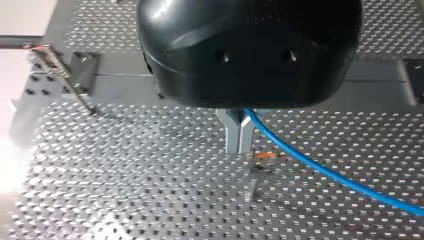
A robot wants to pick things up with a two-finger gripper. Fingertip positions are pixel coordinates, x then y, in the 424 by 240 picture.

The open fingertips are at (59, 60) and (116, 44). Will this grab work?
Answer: No

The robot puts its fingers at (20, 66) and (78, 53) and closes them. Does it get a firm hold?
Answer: Yes

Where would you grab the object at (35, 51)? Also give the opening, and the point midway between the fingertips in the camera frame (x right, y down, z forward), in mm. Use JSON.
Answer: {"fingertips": [[25, 64], [74, 58]], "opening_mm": 66, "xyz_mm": [-223, -89, 413]}

